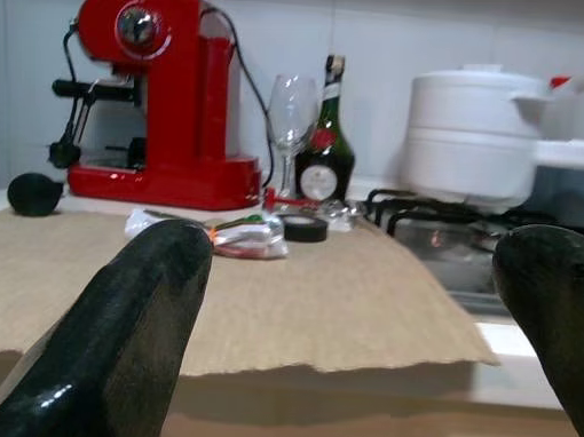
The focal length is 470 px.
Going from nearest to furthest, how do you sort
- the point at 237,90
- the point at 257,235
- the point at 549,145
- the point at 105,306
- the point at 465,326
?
1. the point at 105,306
2. the point at 465,326
3. the point at 257,235
4. the point at 549,145
5. the point at 237,90

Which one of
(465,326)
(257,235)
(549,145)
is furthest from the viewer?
(549,145)

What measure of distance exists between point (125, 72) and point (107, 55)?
0.109 feet

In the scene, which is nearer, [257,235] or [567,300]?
[567,300]

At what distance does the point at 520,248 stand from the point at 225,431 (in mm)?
259

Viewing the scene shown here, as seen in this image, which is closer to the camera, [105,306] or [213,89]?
[105,306]

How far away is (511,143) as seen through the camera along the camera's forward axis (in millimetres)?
568

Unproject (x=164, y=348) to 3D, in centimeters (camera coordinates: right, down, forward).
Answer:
(-2.1, 2.1, 7.7)

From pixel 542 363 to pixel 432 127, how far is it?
559 mm

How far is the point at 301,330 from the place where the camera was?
0.908ft

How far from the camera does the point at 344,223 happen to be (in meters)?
0.568

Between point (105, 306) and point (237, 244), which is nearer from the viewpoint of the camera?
point (105, 306)

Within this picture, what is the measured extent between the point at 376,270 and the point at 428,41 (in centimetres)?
57.1

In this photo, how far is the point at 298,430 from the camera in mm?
296

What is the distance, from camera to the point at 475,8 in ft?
2.584

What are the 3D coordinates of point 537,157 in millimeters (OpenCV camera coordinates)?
(319, -79, 580)

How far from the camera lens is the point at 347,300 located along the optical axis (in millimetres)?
321

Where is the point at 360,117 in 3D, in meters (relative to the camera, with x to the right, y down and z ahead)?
(0.122, -0.180, 0.814)

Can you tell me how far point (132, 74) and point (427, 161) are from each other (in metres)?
0.424

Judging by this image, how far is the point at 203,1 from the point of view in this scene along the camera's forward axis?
24.51 inches

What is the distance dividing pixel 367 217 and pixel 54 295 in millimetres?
421

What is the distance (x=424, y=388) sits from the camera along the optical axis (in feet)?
0.904

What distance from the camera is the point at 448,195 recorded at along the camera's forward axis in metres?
0.595
